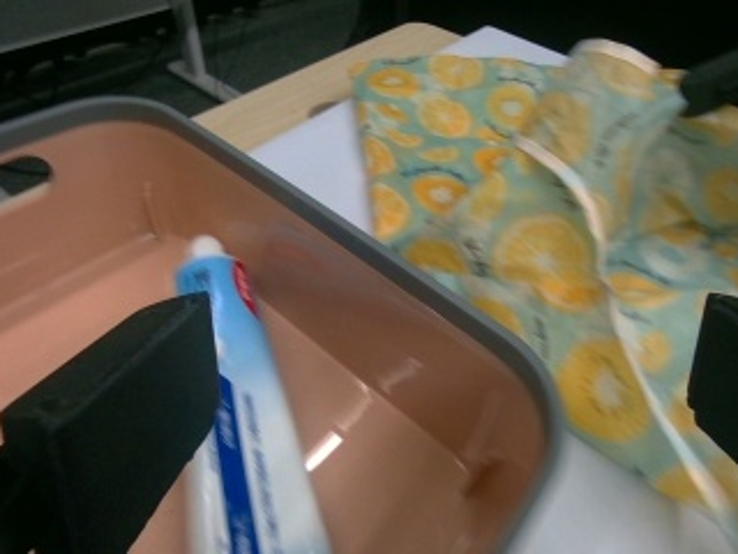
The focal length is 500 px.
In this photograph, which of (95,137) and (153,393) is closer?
(153,393)

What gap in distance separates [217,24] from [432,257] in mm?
2216

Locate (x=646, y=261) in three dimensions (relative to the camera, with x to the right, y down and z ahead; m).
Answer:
(0.187, -0.010, 0.322)

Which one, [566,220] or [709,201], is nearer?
[566,220]

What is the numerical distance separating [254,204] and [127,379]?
185mm

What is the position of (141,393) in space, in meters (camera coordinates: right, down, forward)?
(-0.030, 0.015, 0.069)

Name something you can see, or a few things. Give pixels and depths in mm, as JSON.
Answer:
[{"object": "tube", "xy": [245, 425], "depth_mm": 209}]

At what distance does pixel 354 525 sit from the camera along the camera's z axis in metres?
0.211

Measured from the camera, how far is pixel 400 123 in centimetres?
41.1

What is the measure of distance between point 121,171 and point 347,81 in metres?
0.301

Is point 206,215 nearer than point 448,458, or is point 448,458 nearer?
point 448,458

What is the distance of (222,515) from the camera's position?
18.7 centimetres

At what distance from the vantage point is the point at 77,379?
0.209 ft

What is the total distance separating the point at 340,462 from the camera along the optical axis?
0.228 metres

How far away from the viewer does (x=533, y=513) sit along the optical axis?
137mm

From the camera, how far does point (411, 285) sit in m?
0.191

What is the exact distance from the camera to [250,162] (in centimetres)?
23.0
